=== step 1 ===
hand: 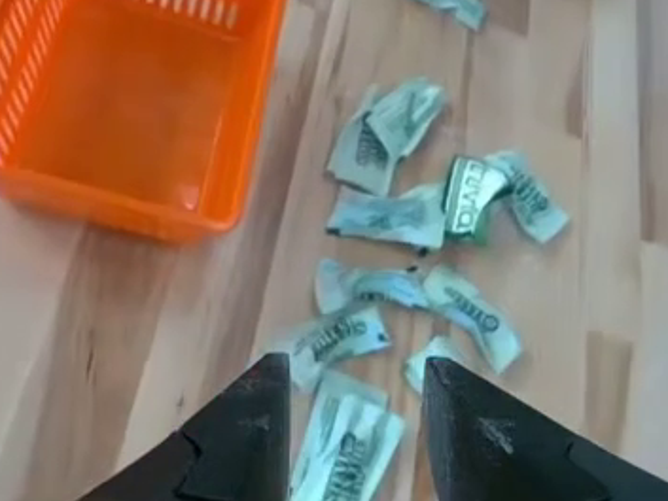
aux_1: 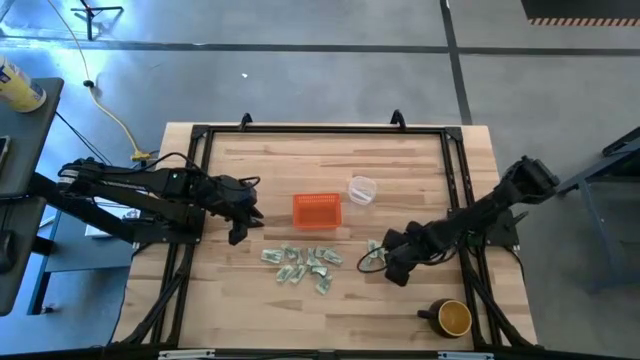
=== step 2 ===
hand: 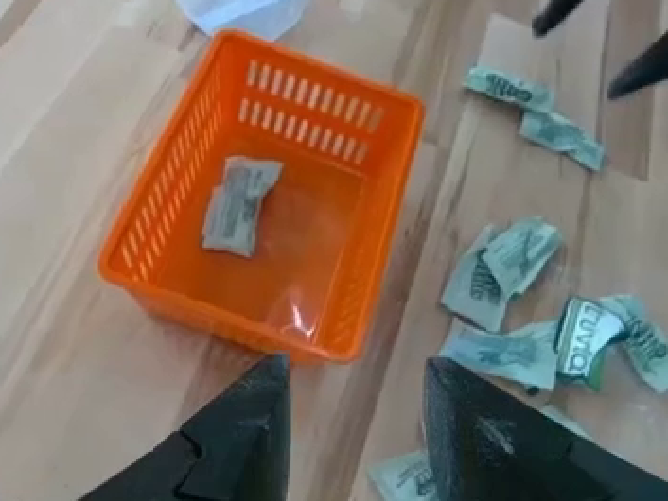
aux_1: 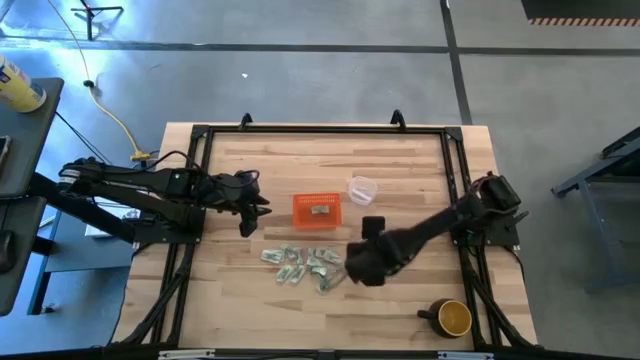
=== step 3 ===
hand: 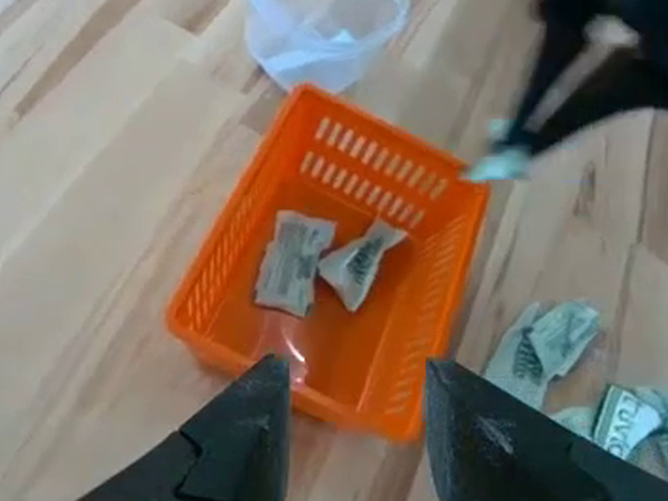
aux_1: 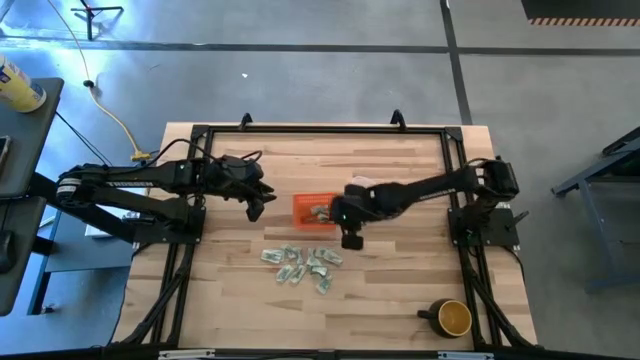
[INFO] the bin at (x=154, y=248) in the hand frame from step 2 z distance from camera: 29.1 cm
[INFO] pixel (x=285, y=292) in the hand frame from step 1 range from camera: 29.1 cm
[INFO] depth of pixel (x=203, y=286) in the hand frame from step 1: 27.9 cm
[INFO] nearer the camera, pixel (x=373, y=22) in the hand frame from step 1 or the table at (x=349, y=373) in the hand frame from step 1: the table at (x=349, y=373) in the hand frame from step 1
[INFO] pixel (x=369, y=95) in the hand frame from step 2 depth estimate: 32.1 cm
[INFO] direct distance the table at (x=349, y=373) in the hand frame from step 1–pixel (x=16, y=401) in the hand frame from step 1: 14.4 cm
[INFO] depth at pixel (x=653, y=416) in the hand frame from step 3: 32.5 cm
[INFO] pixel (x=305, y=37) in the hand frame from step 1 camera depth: 35.0 cm
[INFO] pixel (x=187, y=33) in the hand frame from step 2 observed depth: 38.0 cm
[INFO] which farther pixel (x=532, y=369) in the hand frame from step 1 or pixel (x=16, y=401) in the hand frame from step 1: pixel (x=532, y=369) in the hand frame from step 1
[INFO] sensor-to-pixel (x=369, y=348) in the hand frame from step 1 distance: 29.1 cm
